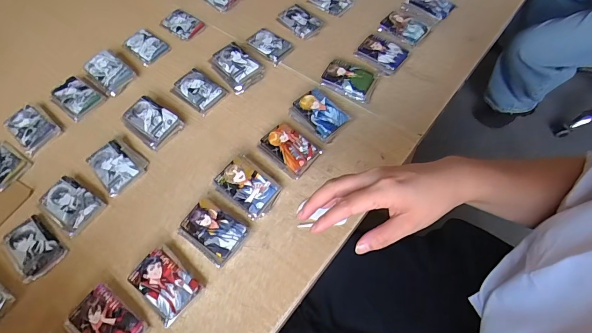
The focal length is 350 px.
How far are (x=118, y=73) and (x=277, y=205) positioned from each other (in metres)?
0.405

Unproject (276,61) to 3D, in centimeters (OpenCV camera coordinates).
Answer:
(-3.9, -21.0, 69.5)

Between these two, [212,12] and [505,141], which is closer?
[212,12]

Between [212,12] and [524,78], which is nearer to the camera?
[212,12]

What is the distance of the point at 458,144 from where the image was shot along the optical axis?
1.698 m

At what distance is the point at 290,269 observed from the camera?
47.7cm

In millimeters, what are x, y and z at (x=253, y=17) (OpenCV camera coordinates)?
(-97, -338, 789)

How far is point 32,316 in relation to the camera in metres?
0.461

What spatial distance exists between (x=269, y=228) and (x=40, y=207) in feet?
1.154

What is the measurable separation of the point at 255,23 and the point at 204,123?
1.041 ft

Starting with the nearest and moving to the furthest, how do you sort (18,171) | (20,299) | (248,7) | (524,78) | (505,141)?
1. (20,299)
2. (18,171)
3. (248,7)
4. (524,78)
5. (505,141)

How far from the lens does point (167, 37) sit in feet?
2.430

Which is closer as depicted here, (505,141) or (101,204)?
(101,204)

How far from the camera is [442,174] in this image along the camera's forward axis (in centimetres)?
38.9

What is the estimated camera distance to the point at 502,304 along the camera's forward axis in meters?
0.416

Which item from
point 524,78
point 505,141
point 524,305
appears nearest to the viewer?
point 524,305

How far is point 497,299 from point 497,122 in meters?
1.485

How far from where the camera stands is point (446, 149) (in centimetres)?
168.1

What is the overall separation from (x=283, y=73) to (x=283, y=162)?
0.707 ft

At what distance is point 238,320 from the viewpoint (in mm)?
448

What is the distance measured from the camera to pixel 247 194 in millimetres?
510

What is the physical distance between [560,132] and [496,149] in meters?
0.298

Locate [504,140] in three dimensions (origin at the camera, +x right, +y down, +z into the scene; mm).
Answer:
(1040, -132, 1737)
